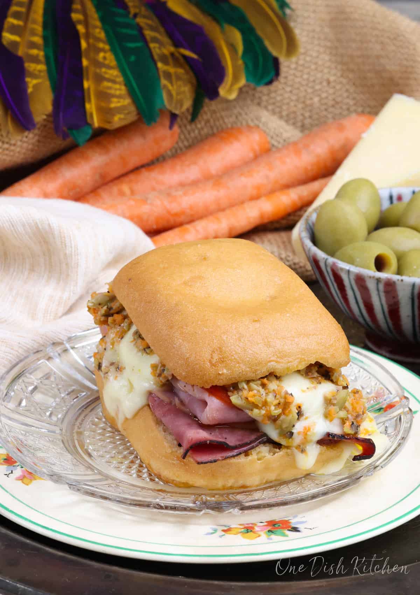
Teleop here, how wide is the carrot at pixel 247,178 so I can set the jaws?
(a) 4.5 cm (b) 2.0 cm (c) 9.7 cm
b
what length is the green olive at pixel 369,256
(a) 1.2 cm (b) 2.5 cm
b
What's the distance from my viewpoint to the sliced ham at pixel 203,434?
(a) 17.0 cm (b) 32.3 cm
b
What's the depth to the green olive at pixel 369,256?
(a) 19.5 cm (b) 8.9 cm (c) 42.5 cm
c
